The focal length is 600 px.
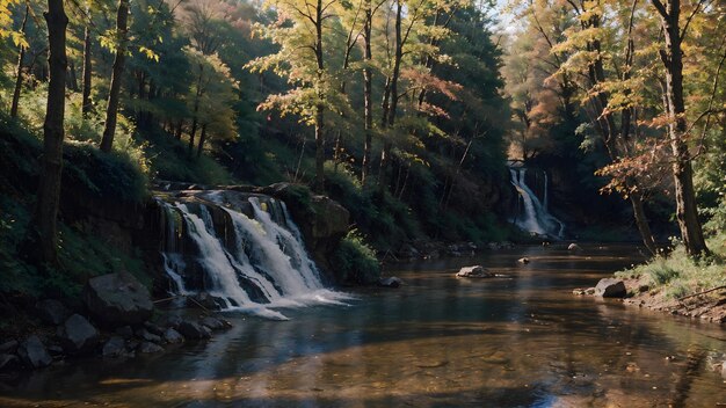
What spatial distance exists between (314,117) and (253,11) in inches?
1560

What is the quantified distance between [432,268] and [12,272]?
59.7ft

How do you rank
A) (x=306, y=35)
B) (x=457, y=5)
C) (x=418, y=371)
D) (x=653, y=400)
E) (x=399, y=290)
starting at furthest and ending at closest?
1. (x=457, y=5)
2. (x=306, y=35)
3. (x=399, y=290)
4. (x=418, y=371)
5. (x=653, y=400)

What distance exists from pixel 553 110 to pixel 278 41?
111 feet

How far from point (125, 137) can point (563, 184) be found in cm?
4314

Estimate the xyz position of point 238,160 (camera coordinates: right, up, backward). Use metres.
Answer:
(-7.48, 2.61, -36.00)

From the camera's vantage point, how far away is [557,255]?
106 feet

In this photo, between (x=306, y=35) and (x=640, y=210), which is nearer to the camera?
(x=640, y=210)

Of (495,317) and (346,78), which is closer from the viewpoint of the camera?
(495,317)

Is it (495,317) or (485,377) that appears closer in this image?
(485,377)

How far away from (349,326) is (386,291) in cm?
598

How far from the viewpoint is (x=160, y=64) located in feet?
101

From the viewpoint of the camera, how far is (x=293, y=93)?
75.7ft

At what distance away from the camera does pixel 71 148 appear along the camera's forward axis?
12984 millimetres

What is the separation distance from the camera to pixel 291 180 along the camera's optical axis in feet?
107

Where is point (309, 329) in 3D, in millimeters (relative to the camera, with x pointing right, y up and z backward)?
(-1064, -2482, -11844)

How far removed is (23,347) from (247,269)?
8.04 meters

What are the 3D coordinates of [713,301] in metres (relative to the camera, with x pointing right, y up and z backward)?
(7.77, -2.17, -13.30)

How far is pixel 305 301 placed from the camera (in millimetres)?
15789

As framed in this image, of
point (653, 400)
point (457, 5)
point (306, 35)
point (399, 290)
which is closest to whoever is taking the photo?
point (653, 400)

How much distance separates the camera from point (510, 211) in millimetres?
47250

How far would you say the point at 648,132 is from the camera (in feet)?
141

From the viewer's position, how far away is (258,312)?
13.7 metres
